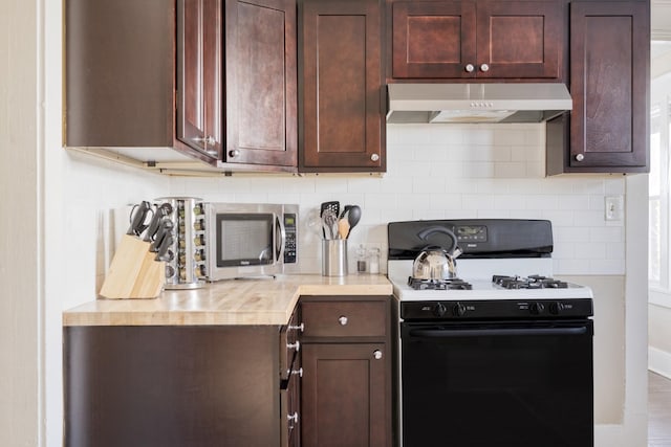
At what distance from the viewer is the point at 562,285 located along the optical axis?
234 cm

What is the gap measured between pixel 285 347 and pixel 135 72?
957mm

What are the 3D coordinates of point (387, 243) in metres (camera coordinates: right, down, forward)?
(0.27, 0.10, 2.83)

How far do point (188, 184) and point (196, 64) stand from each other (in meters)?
1.02

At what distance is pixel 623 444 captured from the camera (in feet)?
9.13

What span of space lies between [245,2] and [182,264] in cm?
117

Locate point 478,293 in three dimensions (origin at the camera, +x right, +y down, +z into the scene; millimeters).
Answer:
(590, 290, 2229)

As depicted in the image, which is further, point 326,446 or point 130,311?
point 326,446

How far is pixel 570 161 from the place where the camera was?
2537mm

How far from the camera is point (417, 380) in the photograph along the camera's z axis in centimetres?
221

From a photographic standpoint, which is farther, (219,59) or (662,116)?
(662,116)

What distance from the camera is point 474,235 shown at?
2775mm

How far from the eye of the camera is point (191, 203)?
7.17 ft

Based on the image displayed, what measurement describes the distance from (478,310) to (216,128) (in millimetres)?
1316

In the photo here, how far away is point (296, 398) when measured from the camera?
2.12 m

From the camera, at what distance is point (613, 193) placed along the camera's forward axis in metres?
2.85

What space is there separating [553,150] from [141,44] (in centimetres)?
200

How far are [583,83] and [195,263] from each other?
76.2 inches

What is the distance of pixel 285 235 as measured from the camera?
2.66m

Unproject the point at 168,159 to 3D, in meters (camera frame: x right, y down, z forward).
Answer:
(-0.68, -0.26, 2.20)

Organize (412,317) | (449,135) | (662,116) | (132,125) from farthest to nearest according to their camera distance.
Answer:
1. (662,116)
2. (449,135)
3. (412,317)
4. (132,125)

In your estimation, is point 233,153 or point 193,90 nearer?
point 193,90

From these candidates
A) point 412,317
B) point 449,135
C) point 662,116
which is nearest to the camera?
point 412,317
